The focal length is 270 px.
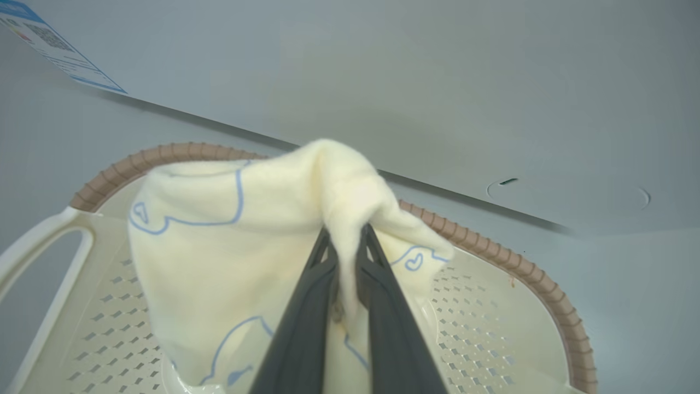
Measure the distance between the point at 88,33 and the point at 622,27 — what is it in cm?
27.6

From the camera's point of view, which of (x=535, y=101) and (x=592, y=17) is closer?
(x=592, y=17)

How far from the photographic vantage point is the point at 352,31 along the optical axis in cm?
11.4

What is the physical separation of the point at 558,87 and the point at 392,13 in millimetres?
82

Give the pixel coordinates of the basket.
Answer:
[491,328]

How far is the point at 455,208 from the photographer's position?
30.9 centimetres

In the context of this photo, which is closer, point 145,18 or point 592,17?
point 592,17

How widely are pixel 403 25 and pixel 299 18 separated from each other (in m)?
0.046

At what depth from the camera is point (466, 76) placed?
12.5 centimetres

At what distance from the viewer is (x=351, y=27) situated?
4.41 inches

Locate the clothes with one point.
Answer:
(219, 246)

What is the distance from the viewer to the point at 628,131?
0.128 metres

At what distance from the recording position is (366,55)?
0.127 metres

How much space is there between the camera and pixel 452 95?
13.9 cm

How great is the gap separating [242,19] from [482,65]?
11.3cm

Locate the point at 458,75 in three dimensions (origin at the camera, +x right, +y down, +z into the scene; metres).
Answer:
(0.051, -0.054, 0.125)

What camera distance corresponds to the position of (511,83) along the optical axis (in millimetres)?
121

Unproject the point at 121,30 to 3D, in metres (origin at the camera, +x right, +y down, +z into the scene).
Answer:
(-0.138, -0.096, 0.150)
